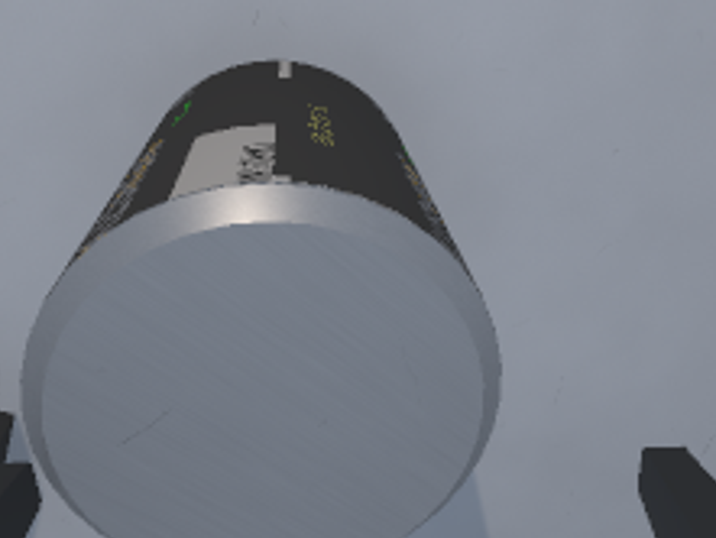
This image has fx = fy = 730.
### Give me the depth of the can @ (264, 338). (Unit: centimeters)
11 cm

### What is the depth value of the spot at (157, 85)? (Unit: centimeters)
20 cm

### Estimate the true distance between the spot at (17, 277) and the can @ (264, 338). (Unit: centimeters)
14 cm

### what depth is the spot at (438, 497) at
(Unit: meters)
0.12 m

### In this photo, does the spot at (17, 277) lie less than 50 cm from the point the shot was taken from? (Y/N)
Y

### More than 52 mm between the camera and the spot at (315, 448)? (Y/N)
Y

